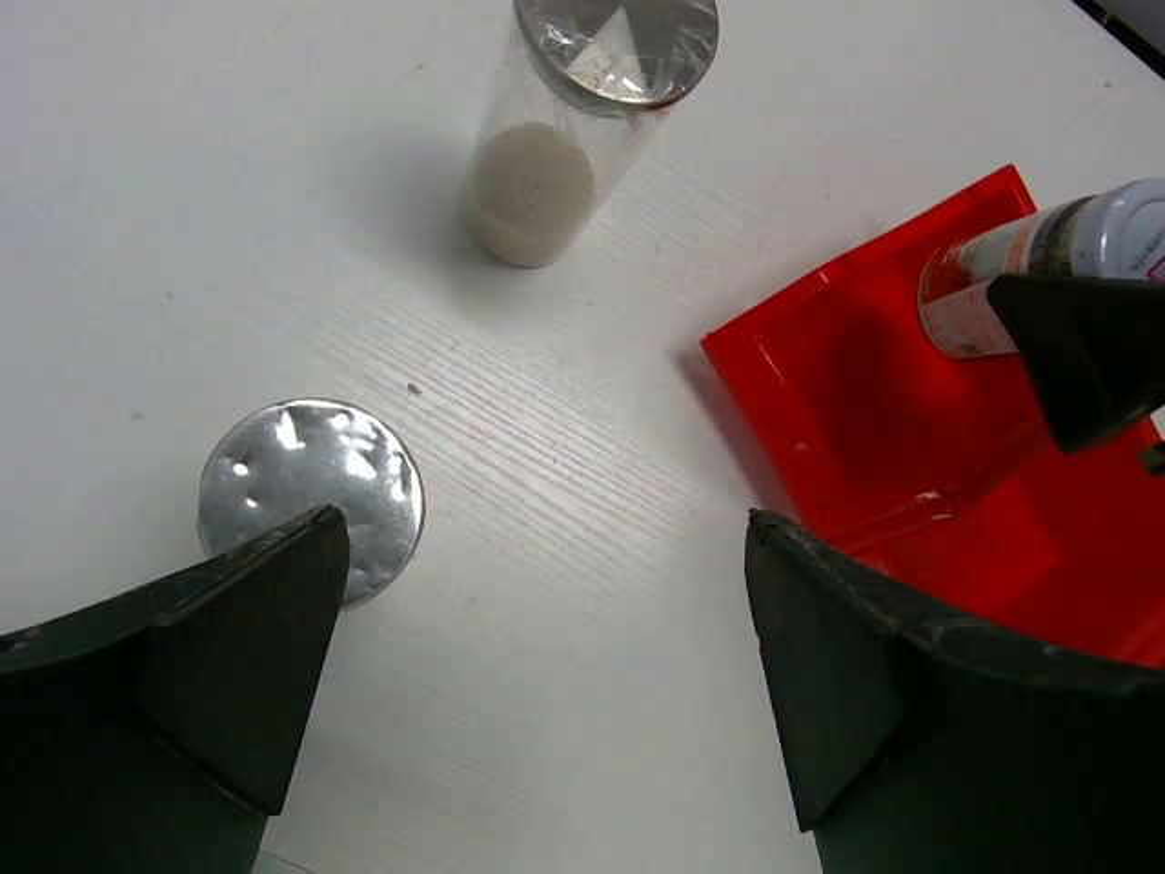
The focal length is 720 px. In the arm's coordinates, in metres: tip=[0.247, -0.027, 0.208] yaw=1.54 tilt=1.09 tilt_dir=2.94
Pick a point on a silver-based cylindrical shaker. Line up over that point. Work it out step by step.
Silver-based cylindrical shaker: pixel (596, 71)
Going straight down, the gripper lands at: (425, 548)
Offset right in the image ≈ 0.027 m
Offset up in the image ≈ 0.142 m
Image right, in the arm's axes = (cos(yaw), sin(yaw)) = (cos(1.54), sin(1.54)) = (0.031, 1.000)
Image up, in the arm's axes = (-sin(yaw), cos(yaw)) = (-1.000, 0.031)
Move = offset right × image right + offset up × image up = 0.027 × (0.031, 1.000) + 0.142 × (-1.000, 0.031) = (-0.141, 0.031) m
Target = tip + move = (0.247, -0.027) + (-0.141, 0.031) = (0.106, 0.004) m
Length of the move = √((-0.141)² + 0.031²) = 0.144 m
Lined up already (within 0.02 m)? 0.144 ≥ 0.02, so no
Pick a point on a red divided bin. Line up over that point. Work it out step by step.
Red divided bin: pixel (1013, 527)
Going straight down, the gripper lands at: (425, 548)
Offset right in the image ≈ 0.344 m
Offset up in the image ≈ 0.017 m
Image right, in the arm's axes = (cos(yaw), sin(yaw)) = (cos(1.54), sin(1.54)) = (0.031, 1.000)
Image up, in the arm's axes = (-sin(yaw), cos(yaw)) = (-1.000, 0.031)
Move = offset right × image right + offset up × image up = 0.344 × (0.031, 1.000) + 0.017 × (-1.000, 0.031) = (-0.006, 0.345) m
Target = tip + move = (0.247, -0.027) + (-0.006, 0.345) = (0.241, 0.318) m
Length of the move = √((-0.006)² + 0.345²) = 0.345 m
Lined up already (within 0.02 m)? 0.345 ≥ 0.02, so no
